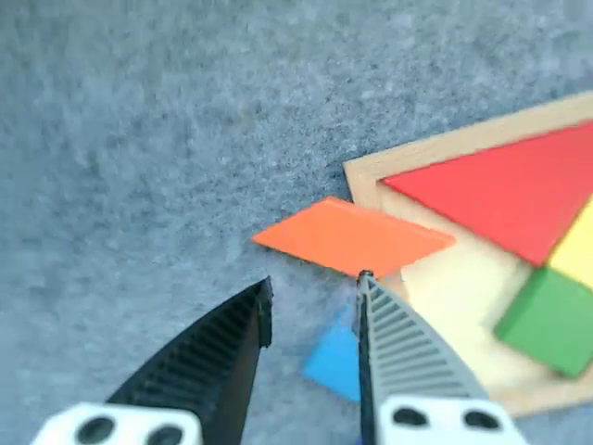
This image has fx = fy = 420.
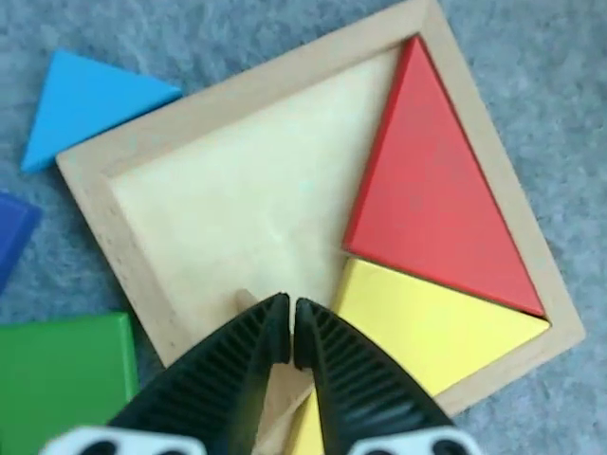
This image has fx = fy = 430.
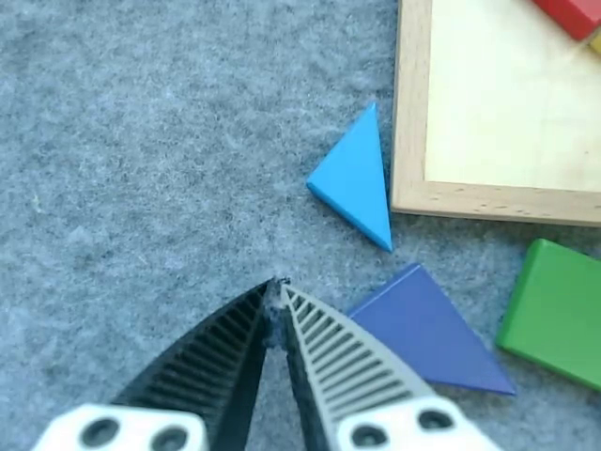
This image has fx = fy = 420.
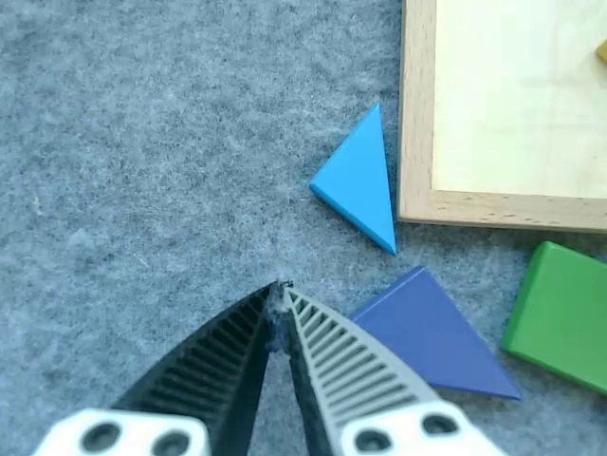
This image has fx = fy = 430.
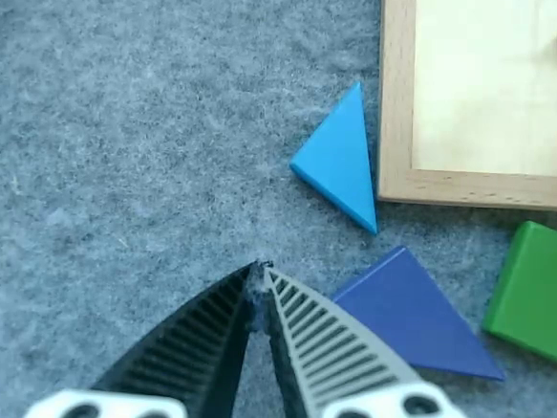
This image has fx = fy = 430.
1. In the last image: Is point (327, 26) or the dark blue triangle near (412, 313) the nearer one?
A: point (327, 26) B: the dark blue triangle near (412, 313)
B
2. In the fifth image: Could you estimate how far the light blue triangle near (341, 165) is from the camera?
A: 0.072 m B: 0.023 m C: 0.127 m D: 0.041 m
C
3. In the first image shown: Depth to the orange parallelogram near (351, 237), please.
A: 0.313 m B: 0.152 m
B
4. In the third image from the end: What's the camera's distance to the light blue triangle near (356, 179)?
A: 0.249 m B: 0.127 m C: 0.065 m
B
